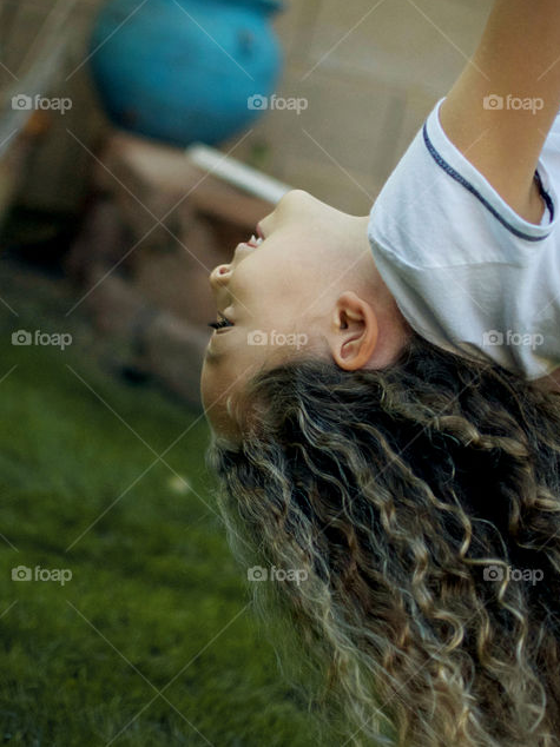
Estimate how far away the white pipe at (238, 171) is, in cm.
388.4
